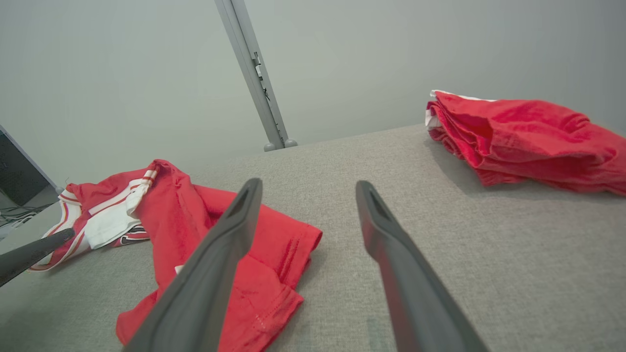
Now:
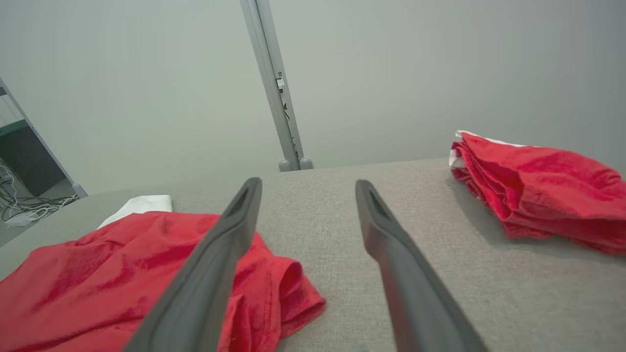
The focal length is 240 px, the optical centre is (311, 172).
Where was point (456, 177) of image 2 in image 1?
[433, 138]
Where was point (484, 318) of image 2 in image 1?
[461, 259]
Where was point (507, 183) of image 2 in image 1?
[478, 132]
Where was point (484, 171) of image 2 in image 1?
[456, 124]
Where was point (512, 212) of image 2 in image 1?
[484, 158]
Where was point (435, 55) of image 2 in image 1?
[410, 23]
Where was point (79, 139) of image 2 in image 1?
[57, 141]
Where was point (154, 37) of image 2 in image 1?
[121, 25]
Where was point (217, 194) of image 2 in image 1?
[200, 178]
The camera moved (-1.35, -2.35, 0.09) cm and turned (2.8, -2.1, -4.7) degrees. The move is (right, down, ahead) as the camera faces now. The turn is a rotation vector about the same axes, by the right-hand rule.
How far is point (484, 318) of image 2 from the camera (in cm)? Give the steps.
Match in image 1: (461, 259)
Lens distortion: too large to triangulate
Estimated depth ~ 17.2 cm
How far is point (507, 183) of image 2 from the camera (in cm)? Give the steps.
Match in image 1: (478, 132)
Lens distortion: small
With the camera's turn undone = (478, 132) rotated by (-2.8, 2.1, 4.7) degrees = (493, 157)
Disparity in y = 157 - 183 = -26 px
Pixels from centre = 157 - 172 = -15 px
Depth = (focal length * move down - pixels from centre * move ahead) / disparity = (240 * (-2.35) - (-15) * 0.09) / (-26) = (-564 - (-1.35)) / (-26) = -562.65 / (-26) = 21.6 cm
